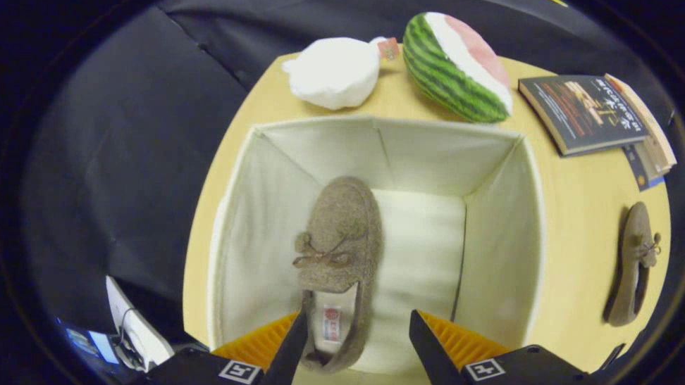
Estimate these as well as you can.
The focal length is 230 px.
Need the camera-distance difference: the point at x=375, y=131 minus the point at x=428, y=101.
around -18.4 centimeters
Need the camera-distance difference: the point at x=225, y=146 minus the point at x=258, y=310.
around 25.2 centimeters
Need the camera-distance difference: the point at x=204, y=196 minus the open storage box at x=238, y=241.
around 22.1 centimeters
